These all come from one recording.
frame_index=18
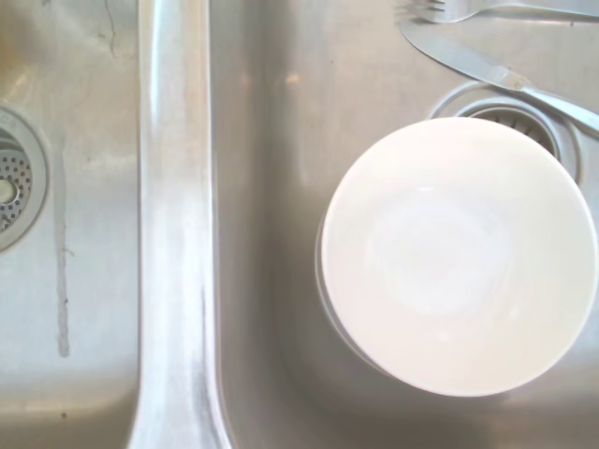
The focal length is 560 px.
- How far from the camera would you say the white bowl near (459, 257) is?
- 35.2 cm
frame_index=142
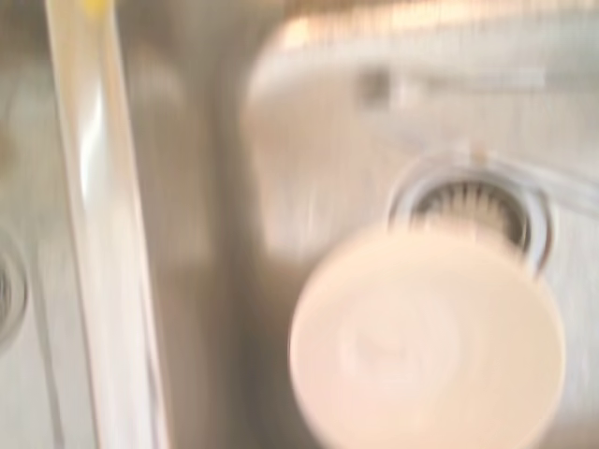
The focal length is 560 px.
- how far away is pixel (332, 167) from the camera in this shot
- 45.2 cm
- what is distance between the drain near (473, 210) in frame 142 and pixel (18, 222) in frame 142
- 36.5 cm
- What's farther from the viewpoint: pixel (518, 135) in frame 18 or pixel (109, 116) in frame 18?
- pixel (109, 116) in frame 18
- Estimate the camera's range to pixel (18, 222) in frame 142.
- 45.5 cm
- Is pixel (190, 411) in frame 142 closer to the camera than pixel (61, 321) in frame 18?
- yes
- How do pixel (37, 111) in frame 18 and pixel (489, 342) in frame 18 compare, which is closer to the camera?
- pixel (489, 342) in frame 18
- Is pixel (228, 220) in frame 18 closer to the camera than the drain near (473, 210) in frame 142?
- yes
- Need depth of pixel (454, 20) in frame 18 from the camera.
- 45.6 cm
